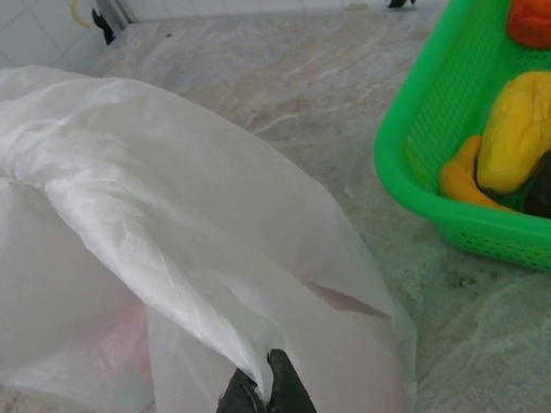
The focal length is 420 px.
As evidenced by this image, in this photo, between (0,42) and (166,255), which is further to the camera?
(0,42)

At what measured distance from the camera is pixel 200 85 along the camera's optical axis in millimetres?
603

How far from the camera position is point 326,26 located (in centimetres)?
58.6

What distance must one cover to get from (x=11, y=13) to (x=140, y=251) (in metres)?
0.813

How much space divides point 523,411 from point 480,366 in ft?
0.108

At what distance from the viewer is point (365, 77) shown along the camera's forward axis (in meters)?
0.492

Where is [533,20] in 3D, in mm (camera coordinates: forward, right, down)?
(391, 232, -167)

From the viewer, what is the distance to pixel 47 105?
146 millimetres

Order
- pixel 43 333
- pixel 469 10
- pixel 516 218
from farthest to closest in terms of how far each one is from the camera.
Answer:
pixel 469 10 → pixel 516 218 → pixel 43 333

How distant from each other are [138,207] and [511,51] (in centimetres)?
43.9

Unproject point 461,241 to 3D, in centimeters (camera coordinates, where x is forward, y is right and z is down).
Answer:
(30.5, 13.2, 2.5)

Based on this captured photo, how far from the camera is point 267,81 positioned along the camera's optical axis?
0.553 m

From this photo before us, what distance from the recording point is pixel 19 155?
0.449 ft

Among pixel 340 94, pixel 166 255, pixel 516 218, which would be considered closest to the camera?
pixel 166 255

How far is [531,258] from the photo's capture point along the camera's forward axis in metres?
0.277

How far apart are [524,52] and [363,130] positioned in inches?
6.72

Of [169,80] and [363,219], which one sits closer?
[363,219]

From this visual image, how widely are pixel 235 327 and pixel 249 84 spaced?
1.672 ft

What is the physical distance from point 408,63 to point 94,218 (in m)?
0.451

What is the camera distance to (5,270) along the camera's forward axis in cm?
17.0

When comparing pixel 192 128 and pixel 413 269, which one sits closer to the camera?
pixel 192 128

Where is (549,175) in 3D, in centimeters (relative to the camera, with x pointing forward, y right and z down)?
(28.3, 18.0, -2.0)

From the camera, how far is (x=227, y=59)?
2.036 ft
